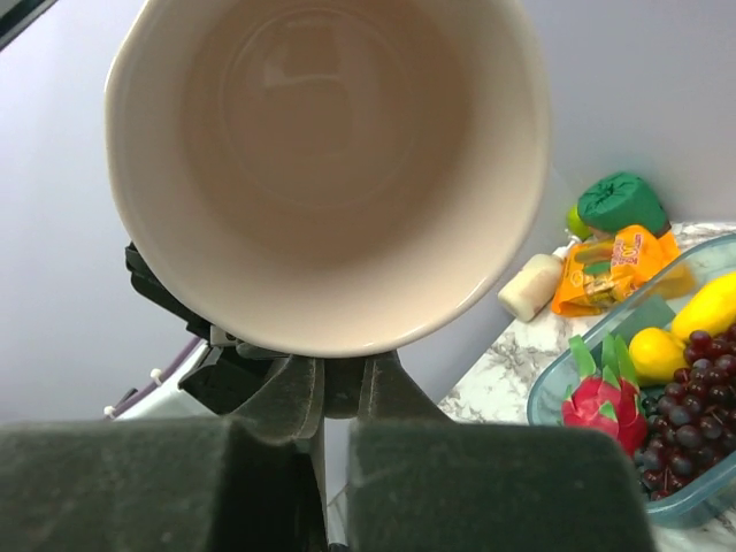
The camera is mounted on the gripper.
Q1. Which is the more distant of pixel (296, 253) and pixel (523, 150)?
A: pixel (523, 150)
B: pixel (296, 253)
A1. B

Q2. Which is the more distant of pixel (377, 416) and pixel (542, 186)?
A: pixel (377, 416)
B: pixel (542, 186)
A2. B

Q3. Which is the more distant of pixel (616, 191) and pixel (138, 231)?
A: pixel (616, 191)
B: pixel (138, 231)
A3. A

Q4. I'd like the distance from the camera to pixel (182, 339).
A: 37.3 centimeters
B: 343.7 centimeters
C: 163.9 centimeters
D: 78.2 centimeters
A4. D

